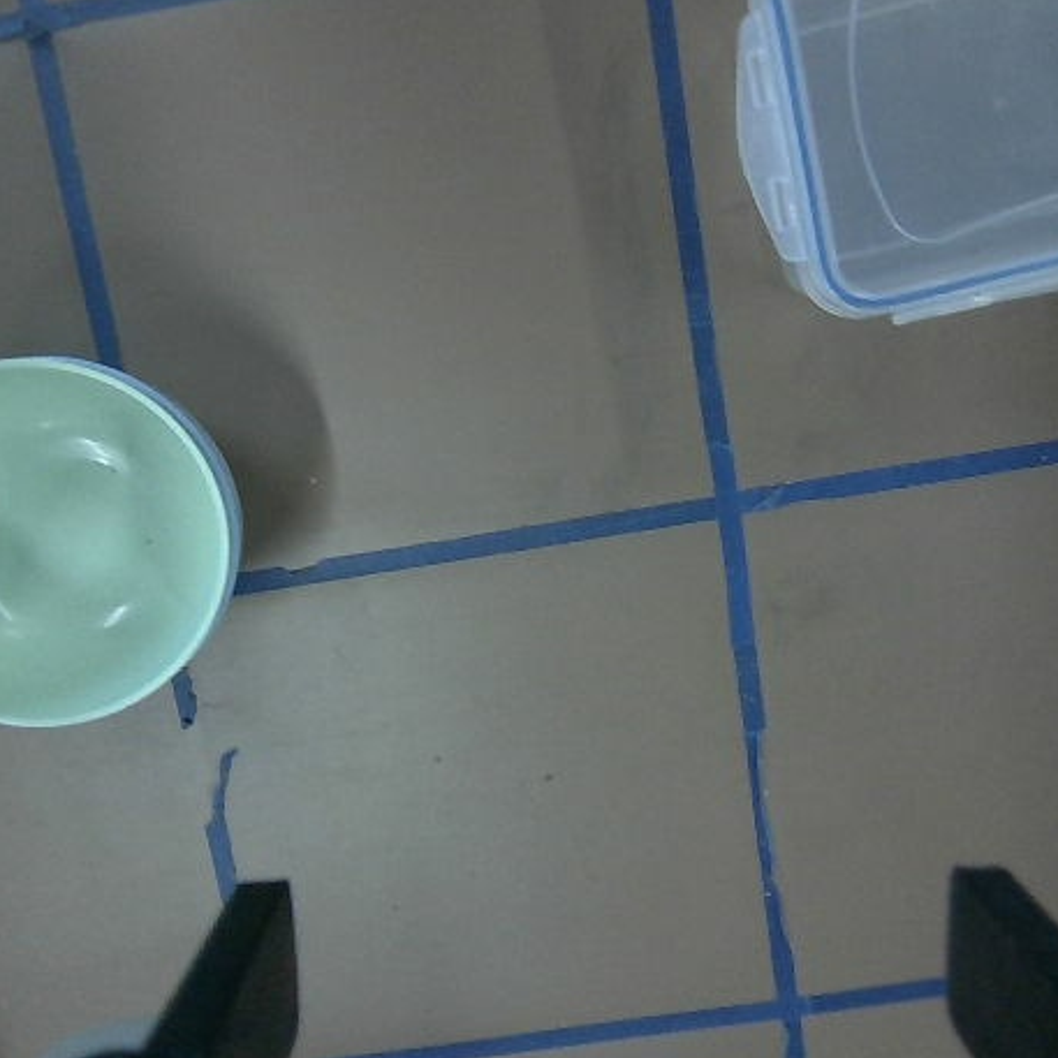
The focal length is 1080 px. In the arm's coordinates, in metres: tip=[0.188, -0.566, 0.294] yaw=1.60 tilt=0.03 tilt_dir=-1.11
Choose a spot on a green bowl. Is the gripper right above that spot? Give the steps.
Green bowl: at (38, 522)
Spot straight below the gripper: (584, 556)
Offset right in the picture ≈ -0.228 m
Offset up in the picture ≈ 0.023 m
Picture right, in the arm's axes = (cos(yaw), sin(yaw)) = (cos(1.60), sin(1.60)) = (-0.029, 1.000)
Picture up, in the arm's axes = (-sin(yaw), cos(yaw)) = (-1.000, -0.029)
Move = offset right × picture right + offset up × picture up = -0.228 × (-0.029, 1.000) + 0.023 × (-1.000, -0.029) = (-0.016, -0.229) m
Target = tip + move = (0.188, -0.566) + (-0.016, -0.229) = (0.172, -0.795) m
Distance to move = √((-0.016)² + (-0.229)²) = 0.230 m
Lined up (within 0.02 m)? 0.230 ≥ 0.02, so no
